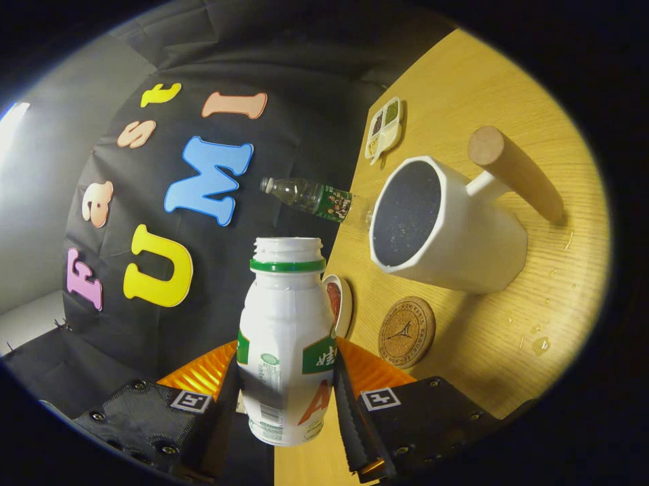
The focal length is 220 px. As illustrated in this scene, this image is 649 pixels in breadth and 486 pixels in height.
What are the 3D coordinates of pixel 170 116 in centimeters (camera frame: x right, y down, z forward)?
(-59.9, -62.1, 60.1)

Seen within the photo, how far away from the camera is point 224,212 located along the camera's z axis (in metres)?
0.65

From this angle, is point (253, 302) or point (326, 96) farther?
point (326, 96)

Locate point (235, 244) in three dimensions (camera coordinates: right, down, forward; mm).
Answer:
(-276, 5, 653)

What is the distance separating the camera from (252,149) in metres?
0.67

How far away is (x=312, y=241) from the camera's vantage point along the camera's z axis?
0.10 meters

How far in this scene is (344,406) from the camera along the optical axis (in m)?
0.07

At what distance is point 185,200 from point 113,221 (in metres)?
0.35

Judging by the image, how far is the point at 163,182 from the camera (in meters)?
0.61

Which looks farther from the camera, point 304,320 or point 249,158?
point 249,158

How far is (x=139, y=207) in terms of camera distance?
1.923 ft

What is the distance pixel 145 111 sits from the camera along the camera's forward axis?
0.57m

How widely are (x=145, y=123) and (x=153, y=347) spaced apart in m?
1.09

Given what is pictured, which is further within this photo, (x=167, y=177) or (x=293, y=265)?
(x=167, y=177)

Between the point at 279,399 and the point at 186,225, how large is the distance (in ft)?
2.32

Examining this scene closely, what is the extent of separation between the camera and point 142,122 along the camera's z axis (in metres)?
0.57

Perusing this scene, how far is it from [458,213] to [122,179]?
3.310 ft

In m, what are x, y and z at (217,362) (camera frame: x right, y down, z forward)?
(-0.054, 0.073, 0.091)

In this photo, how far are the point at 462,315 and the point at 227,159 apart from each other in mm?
772

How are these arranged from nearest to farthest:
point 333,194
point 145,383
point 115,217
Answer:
point 145,383, point 333,194, point 115,217

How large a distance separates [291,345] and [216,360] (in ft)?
0.15

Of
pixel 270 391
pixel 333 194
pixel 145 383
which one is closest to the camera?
pixel 145 383

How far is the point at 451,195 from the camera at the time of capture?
0.08 metres
